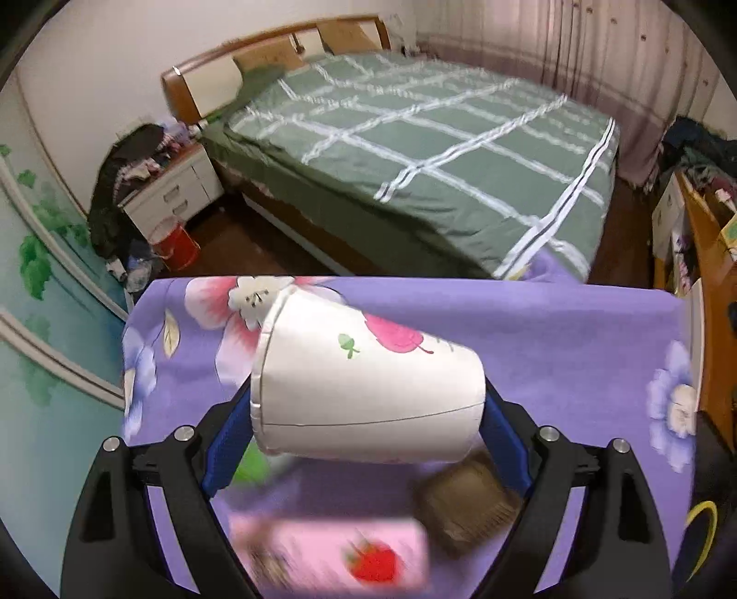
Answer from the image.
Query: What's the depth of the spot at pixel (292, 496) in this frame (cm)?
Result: 15.9 centimeters
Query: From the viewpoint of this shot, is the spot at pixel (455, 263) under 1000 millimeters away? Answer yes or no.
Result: yes
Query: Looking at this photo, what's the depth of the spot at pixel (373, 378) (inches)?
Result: 3.7 inches
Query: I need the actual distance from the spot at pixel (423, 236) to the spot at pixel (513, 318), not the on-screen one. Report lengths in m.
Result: 0.406 meters
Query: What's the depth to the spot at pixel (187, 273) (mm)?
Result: 1347 millimeters
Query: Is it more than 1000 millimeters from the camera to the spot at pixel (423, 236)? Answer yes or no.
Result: no
